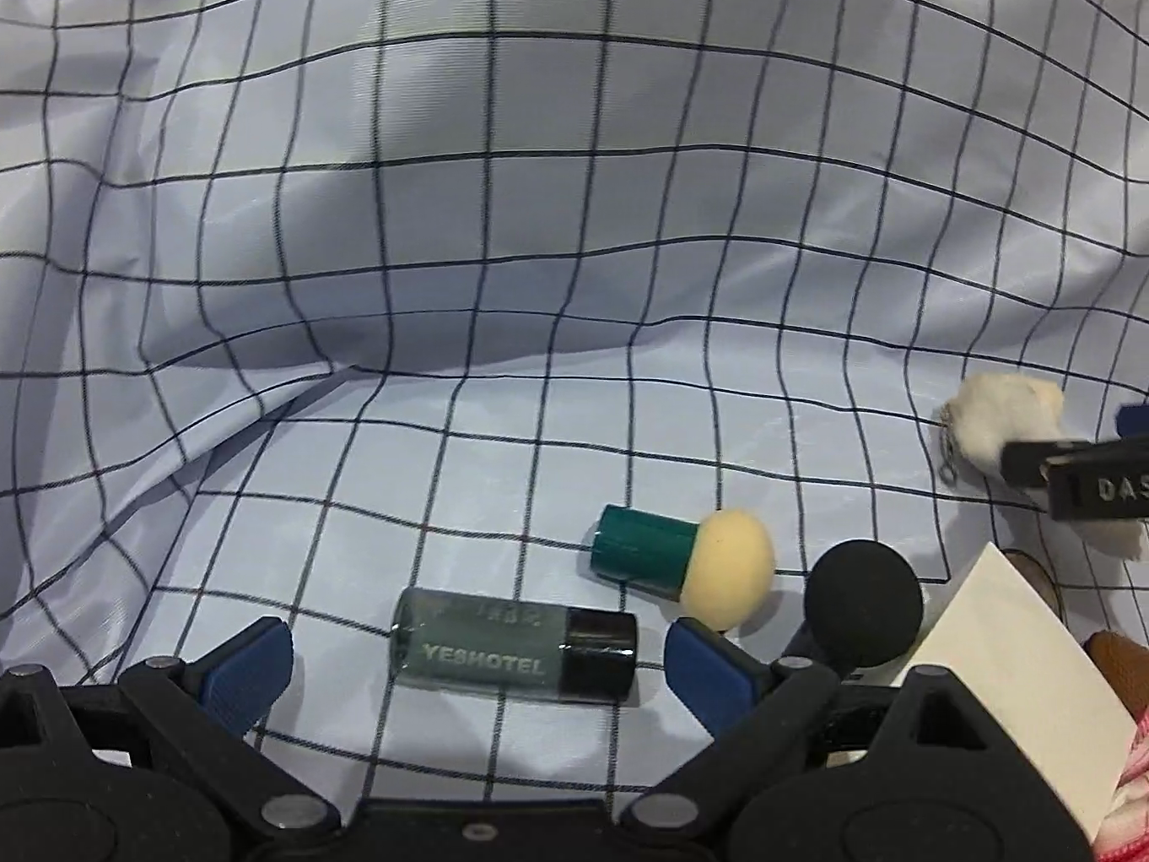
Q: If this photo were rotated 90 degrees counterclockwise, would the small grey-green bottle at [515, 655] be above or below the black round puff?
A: below
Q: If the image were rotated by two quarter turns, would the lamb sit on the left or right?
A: left
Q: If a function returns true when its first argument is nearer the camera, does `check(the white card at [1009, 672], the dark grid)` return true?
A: yes
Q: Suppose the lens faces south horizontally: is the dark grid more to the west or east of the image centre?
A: east
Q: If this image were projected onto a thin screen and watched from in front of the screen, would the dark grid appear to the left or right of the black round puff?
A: left
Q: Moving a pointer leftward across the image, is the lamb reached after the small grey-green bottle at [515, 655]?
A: no
